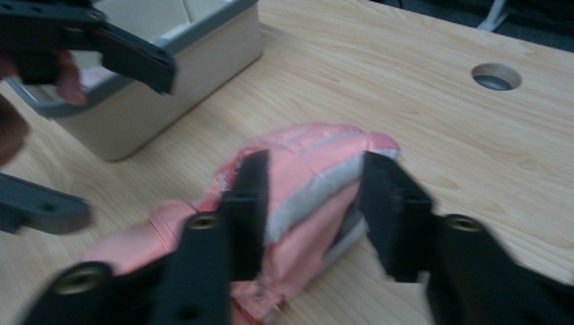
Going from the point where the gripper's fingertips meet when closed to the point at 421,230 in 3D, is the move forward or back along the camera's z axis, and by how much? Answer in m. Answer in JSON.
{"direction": "back", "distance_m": 0.036}

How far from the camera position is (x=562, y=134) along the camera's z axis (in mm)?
273

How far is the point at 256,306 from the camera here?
0.17 meters

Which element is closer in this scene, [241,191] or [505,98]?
[241,191]

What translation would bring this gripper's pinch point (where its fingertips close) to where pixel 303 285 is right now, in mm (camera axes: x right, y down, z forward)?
(1, 65, 59)

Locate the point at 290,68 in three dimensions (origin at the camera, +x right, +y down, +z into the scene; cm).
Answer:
(0.5, -12.1, 37.8)

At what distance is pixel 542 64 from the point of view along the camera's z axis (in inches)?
13.11

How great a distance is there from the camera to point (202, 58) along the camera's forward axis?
0.32 metres

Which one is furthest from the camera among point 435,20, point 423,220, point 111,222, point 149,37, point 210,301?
point 149,37

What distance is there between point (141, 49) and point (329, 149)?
122mm

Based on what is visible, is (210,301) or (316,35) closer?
(210,301)

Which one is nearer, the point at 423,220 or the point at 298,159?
the point at 423,220

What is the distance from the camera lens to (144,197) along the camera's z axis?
0.920 feet

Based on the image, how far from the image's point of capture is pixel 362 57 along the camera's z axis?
37.6 centimetres

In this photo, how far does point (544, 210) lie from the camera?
0.763ft

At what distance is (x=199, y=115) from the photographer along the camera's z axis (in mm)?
342

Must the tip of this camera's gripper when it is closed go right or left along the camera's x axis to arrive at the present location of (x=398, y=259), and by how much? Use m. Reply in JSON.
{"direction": "right", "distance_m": 0.021}

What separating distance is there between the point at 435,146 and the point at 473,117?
0.195ft

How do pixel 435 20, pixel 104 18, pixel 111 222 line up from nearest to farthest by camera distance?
pixel 104 18 < pixel 111 222 < pixel 435 20

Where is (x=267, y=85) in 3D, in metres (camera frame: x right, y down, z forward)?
(-0.023, -0.093, 0.361)

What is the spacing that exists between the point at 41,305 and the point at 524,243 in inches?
11.04

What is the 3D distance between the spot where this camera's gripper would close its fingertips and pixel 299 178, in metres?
0.06

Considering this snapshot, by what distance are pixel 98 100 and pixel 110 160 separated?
0.08m

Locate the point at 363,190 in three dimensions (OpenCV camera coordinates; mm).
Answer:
(27, 10, 105)

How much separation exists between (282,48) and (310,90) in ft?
0.33

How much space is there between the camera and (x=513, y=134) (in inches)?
10.99

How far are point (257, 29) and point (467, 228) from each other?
352mm
